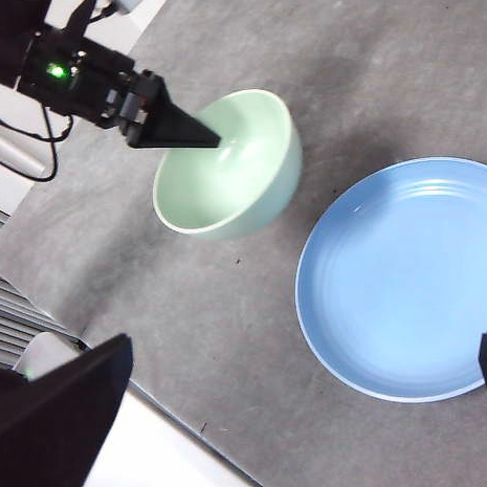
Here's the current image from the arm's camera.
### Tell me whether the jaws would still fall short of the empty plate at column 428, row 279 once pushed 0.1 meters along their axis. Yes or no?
yes

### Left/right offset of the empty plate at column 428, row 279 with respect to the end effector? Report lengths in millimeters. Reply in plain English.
The off-center distance of the empty plate at column 428, row 279 from the gripper centerline is 96 millimeters right.

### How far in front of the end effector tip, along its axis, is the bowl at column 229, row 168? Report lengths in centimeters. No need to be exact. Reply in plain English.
Moving straight along its axis, the tool tip reaches the level of the bowl at column 229, row 168 after 33 centimeters.

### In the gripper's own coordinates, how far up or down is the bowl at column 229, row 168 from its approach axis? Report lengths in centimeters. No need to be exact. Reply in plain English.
For the arm to point straight at the bowl at column 229, row 168, its up/down shift in the gripper frame is 3 centimeters down.

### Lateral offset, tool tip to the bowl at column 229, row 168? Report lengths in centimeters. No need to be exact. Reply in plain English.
The off-center distance of the bowl at column 229, row 168 from the gripper centerline is 7 centimeters left.

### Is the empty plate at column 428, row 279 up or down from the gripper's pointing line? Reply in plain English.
In the end effector's frame, pointing straight at the empty plate at column 428, row 279 requires the gripper to move down.

